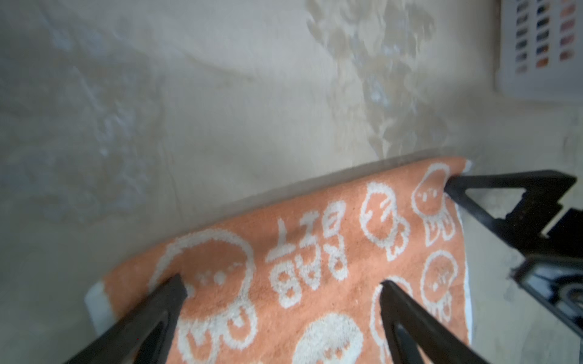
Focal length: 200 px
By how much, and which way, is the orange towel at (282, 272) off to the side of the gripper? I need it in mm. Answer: right by 2 millimetres
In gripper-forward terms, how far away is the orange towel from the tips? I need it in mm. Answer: about 21 millimetres
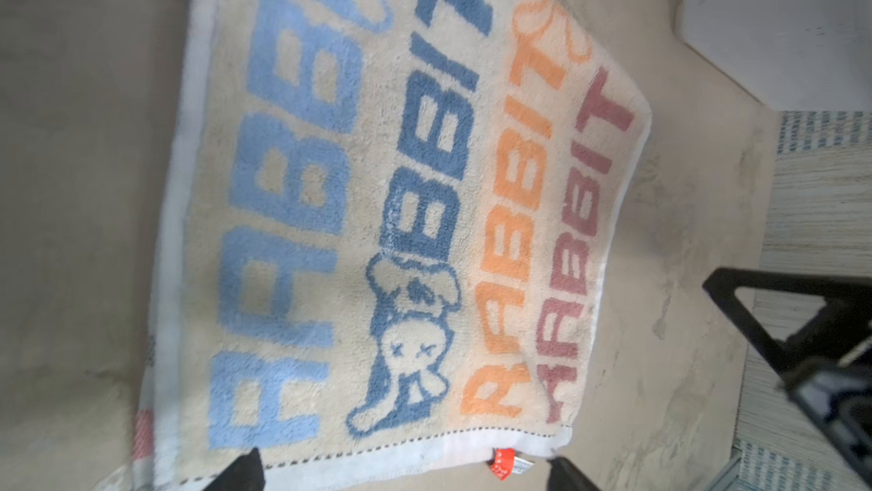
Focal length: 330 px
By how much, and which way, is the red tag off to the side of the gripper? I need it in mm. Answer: right by 66 millimetres
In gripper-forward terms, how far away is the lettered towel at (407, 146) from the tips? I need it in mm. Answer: about 104 millimetres
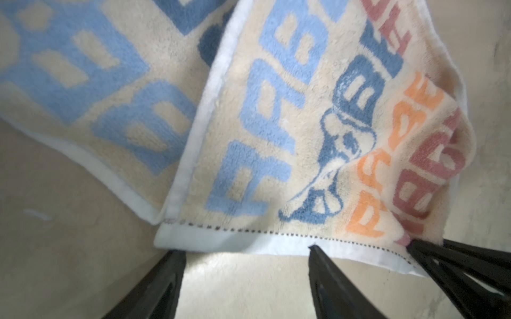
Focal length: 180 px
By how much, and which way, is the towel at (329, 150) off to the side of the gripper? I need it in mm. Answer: right by 57 millimetres
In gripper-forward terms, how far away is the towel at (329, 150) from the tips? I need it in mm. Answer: about 48 millimetres
